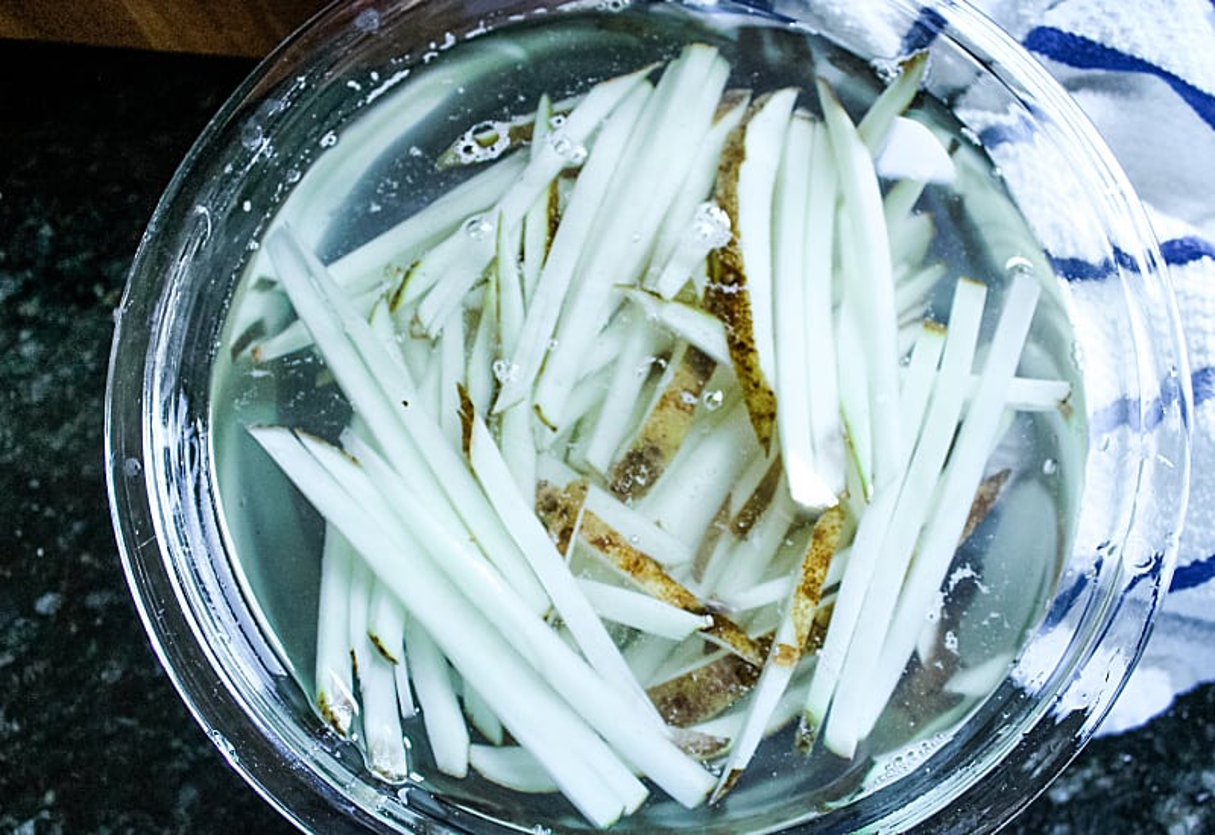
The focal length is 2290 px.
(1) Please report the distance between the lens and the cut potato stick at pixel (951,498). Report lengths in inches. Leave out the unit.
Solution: 18.7
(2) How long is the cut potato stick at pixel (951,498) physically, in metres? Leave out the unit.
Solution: 0.102
